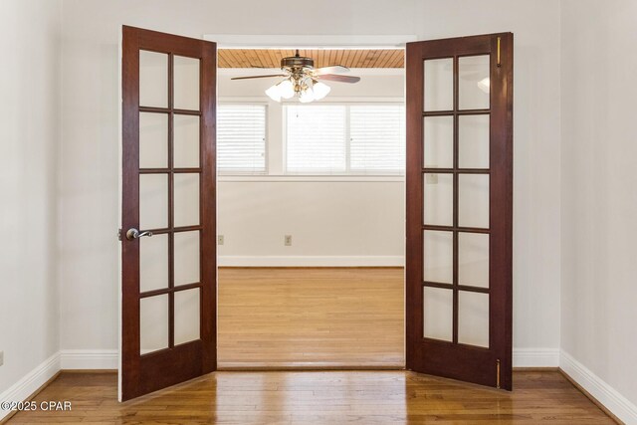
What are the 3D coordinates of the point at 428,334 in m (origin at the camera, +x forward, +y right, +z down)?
(3.41, 0.74, 0.82)

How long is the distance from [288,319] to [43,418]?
232cm

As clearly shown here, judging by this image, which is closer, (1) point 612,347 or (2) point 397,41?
(1) point 612,347

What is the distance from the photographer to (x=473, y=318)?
10.7 ft

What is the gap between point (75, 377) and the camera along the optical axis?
3.34 meters

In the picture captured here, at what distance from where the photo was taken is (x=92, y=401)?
297 cm

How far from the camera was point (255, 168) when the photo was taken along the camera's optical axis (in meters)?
7.30

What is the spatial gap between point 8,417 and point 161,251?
119 centimetres

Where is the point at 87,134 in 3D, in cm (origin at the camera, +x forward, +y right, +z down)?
(338, -154, -52)

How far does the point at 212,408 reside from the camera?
2877mm

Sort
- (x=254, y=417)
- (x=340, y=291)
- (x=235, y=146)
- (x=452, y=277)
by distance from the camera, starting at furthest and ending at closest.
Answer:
(x=235, y=146) → (x=340, y=291) → (x=452, y=277) → (x=254, y=417)

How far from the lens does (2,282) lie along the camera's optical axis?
8.85 feet

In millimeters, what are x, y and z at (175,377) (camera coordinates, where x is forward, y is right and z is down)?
(3215, -901, 1042)

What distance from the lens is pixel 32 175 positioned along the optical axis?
301 cm

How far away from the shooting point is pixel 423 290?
339cm

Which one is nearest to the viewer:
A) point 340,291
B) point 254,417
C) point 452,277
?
point 254,417

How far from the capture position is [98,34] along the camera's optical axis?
3383mm

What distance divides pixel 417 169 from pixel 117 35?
2.18m

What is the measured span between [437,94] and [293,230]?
13.9 ft

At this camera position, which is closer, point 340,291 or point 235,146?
point 340,291

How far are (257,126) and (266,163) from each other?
546mm

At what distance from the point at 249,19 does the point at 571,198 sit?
8.02 ft

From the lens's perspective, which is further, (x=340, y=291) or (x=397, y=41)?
(x=340, y=291)
